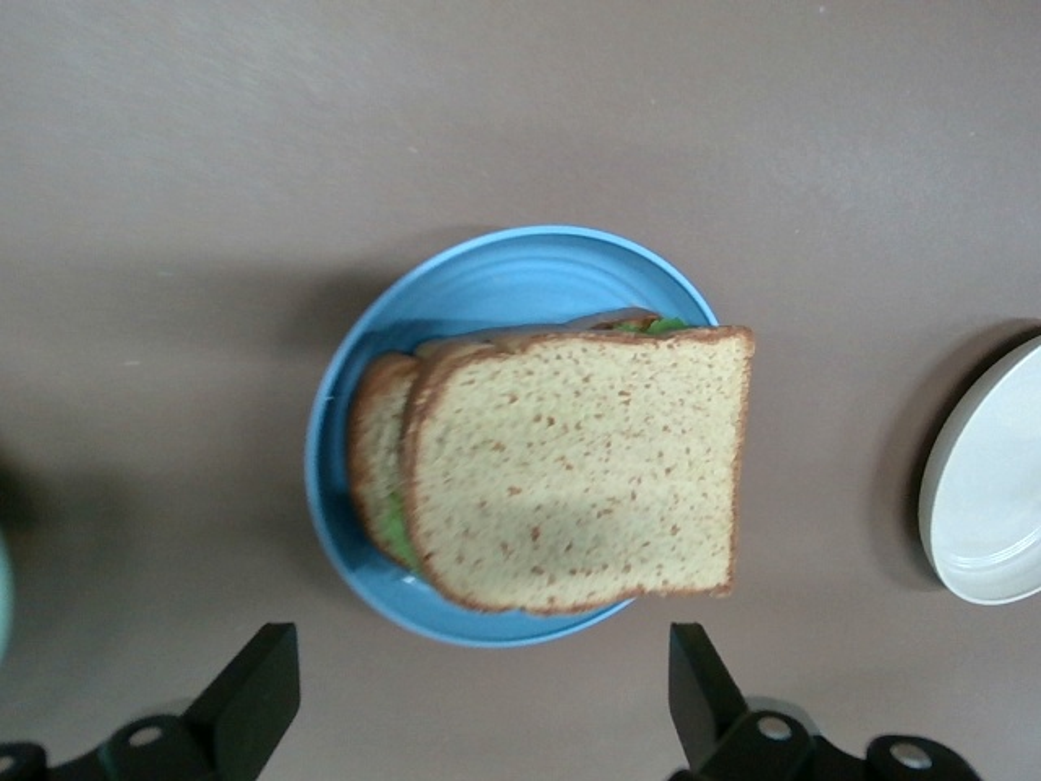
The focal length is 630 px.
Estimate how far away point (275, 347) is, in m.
0.255
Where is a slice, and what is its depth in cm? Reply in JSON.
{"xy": [573, 459], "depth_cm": 22.4}
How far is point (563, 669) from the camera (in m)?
0.358
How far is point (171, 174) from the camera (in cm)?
22.5
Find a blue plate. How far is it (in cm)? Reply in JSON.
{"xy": [544, 272], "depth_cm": 27.0}
